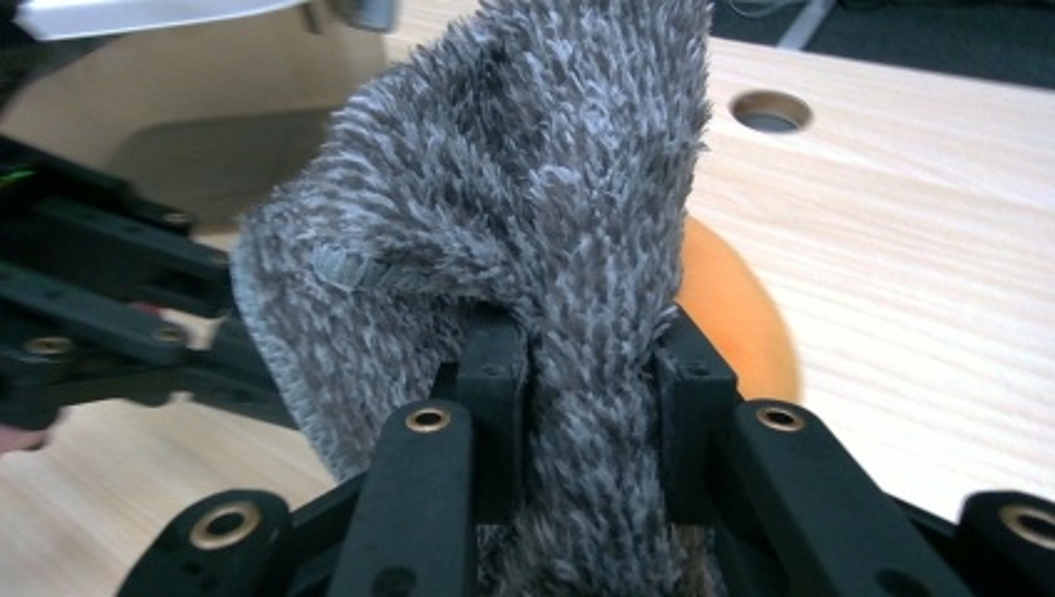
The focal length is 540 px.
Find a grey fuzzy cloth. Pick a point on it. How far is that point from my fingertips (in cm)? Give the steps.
Where the fingertips would meet: at (569, 339), depth ≈ 11.2 cm
Grey fuzzy cloth: at (493, 190), depth ≈ 9.3 cm
Forward = object depth − fingertip depth = 9.3 − 11.2 = -1.9 cm
Right of the fingertips ≈ -1.4 cm
Down from the fingertips ≈ -2.7 cm
Total distance = √(forward² + right² + down²) = √((-1.9)² + (-1.4)² + (-2.7)²) = 3.6 cm
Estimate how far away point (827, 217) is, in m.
0.284
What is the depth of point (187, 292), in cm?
16.4
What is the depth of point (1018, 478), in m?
0.195
